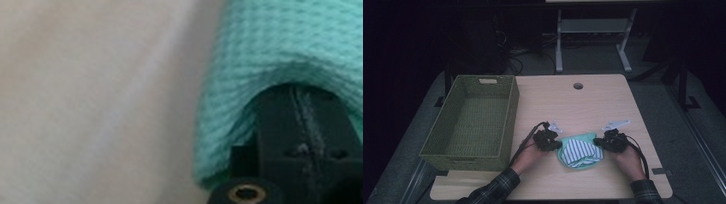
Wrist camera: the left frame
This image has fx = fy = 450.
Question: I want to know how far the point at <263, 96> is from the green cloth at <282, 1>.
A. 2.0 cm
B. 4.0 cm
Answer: A. 2.0 cm

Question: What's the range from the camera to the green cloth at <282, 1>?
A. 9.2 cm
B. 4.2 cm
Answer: A. 9.2 cm

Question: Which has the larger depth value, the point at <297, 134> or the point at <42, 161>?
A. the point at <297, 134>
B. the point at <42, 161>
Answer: B. the point at <42, 161>

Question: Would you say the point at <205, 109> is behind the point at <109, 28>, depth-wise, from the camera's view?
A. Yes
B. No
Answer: B. No

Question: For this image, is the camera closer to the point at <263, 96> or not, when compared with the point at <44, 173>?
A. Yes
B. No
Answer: A. Yes

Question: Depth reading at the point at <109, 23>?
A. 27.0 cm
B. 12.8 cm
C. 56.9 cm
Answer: B. 12.8 cm

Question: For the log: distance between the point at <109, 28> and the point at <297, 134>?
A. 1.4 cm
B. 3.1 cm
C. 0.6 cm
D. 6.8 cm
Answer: D. 6.8 cm

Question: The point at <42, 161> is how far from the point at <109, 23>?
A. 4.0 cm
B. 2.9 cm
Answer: A. 4.0 cm

